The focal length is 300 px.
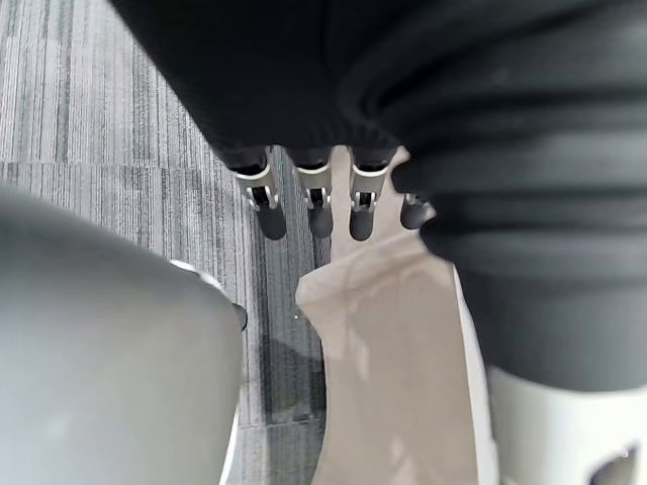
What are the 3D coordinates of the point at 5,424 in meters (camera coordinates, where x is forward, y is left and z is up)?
(0.081, 0.088, -0.047)

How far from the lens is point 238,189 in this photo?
22.55 inches

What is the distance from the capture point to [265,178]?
13.4cm

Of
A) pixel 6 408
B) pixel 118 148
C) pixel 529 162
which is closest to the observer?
pixel 529 162

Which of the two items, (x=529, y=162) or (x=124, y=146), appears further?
(x=124, y=146)

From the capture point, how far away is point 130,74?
0.551 meters

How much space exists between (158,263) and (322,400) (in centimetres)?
52.0

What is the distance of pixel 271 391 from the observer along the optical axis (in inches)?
22.00

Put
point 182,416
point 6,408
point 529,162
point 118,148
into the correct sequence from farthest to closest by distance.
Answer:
1. point 118,148
2. point 182,416
3. point 6,408
4. point 529,162

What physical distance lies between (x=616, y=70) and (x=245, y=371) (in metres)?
0.593

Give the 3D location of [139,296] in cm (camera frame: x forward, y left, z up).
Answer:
(12.9, 8.1, -1.9)

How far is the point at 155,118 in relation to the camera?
0.549 meters

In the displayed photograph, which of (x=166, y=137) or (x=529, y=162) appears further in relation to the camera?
(x=166, y=137)

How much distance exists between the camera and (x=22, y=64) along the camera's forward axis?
0.511 m

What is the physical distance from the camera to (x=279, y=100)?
0.071 m

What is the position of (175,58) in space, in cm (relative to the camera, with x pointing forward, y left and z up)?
(6.3, 3.2, 4.0)

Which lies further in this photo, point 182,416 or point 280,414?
point 280,414

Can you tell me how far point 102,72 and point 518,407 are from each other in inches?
29.12

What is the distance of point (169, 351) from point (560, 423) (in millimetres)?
141

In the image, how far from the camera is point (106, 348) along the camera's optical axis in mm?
111

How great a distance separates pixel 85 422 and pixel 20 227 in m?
0.067

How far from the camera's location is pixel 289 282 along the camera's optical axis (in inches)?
22.94

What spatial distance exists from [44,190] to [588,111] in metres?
0.682
